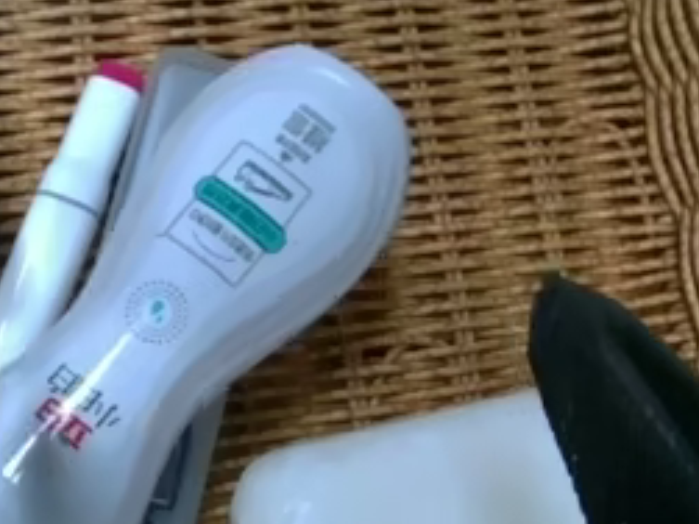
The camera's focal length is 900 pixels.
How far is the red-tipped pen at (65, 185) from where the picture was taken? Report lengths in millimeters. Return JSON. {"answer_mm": 199}
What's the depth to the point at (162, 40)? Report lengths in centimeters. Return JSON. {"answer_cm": 23.5}
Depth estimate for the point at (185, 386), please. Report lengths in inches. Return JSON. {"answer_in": 6.4}
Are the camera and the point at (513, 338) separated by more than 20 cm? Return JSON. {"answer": true}
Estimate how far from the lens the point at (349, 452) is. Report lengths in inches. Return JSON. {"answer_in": 7.6}
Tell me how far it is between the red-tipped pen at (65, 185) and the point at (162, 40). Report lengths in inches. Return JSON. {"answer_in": 2.2}
